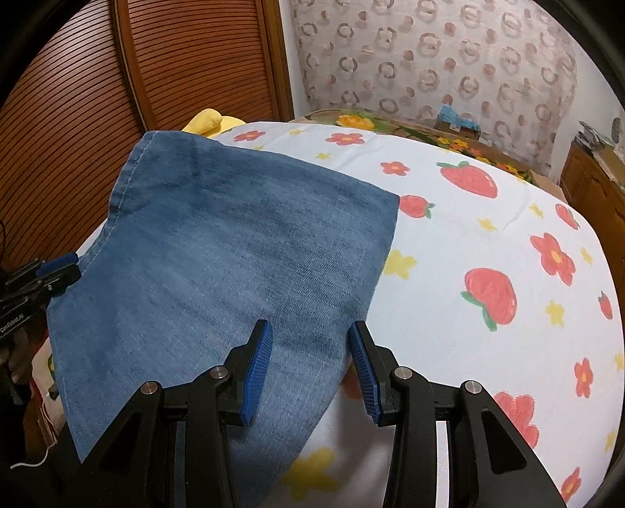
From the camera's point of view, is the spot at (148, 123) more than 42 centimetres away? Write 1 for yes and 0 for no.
1
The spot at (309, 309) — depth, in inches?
4.7 inches
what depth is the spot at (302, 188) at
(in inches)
6.0 inches
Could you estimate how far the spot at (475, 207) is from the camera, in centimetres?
18.8 centimetres
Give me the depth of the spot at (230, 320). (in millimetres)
123 millimetres
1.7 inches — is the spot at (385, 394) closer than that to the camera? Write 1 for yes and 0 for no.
0
